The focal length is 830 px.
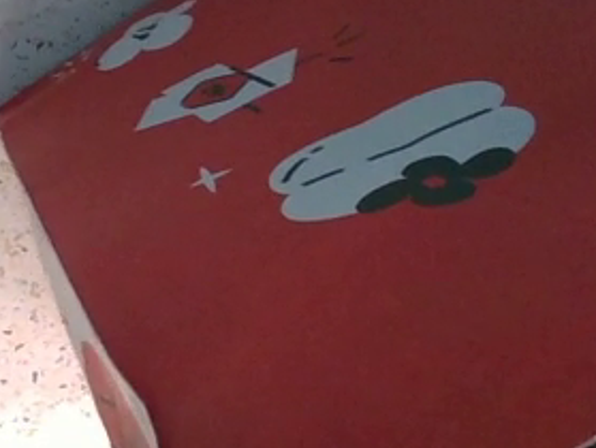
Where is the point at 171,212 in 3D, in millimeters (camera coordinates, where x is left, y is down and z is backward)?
(21, -2, -136)

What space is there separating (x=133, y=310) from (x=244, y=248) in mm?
18

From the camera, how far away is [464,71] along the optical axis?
0.134 meters

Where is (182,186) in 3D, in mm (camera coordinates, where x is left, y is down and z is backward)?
(20, -6, -143)

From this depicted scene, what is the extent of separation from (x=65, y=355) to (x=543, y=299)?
0.262m

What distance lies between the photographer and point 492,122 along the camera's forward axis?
0.120 metres

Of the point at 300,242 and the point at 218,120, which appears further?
the point at 218,120

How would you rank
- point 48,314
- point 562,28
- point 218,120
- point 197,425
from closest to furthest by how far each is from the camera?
point 197,425 < point 562,28 < point 218,120 < point 48,314

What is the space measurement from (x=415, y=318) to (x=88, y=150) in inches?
4.22

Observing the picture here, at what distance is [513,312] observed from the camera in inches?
3.54

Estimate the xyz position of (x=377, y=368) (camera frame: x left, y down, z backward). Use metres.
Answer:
(-0.008, 0.015, -0.089)

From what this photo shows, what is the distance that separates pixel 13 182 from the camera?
29.8 cm

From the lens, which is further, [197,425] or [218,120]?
[218,120]

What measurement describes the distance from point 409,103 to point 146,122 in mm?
67

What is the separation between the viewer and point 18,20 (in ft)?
0.944

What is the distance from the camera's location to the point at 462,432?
79 mm

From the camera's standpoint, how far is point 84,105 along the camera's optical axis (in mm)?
211

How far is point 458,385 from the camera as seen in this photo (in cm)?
8.4

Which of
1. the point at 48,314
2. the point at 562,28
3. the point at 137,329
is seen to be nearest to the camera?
the point at 137,329

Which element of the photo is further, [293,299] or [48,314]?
[48,314]

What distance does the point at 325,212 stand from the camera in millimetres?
118

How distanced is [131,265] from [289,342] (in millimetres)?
40

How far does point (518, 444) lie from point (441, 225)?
35mm
